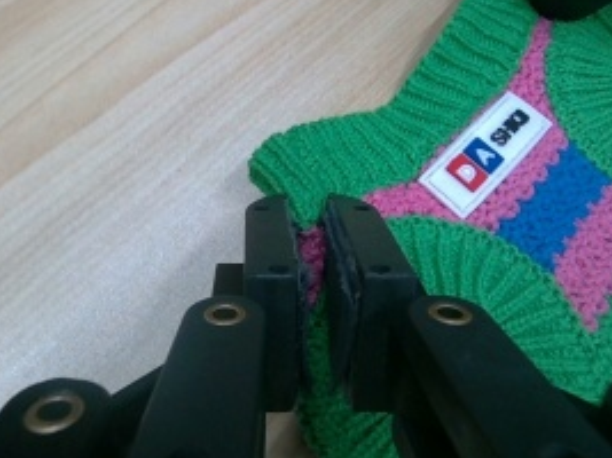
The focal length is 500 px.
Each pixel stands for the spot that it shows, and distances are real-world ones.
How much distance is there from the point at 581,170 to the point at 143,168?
0.336ft

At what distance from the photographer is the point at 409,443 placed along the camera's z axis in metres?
0.07

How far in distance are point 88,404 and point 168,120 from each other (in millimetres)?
86

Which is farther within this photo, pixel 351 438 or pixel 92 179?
pixel 92 179

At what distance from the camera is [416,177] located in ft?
0.36

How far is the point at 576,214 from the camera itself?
112 mm

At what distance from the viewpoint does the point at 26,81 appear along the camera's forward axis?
12.8 cm

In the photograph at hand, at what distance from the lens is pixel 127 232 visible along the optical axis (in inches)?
4.49

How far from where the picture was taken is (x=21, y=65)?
0.13m

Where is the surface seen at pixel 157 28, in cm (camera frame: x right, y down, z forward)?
(-4.3, -5.7, 14.1)

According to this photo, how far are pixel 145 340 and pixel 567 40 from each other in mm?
130

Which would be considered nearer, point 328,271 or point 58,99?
point 328,271

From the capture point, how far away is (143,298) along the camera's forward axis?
10.8 centimetres

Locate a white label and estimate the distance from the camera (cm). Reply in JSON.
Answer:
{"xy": [484, 152], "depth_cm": 11.6}

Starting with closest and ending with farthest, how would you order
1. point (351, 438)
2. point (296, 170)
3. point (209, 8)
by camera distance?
1. point (351, 438)
2. point (296, 170)
3. point (209, 8)

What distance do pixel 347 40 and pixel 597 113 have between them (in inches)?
2.67

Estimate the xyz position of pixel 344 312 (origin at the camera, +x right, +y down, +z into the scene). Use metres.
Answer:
(0.006, 0.014, 0.082)

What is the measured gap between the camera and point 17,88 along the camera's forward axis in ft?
0.42
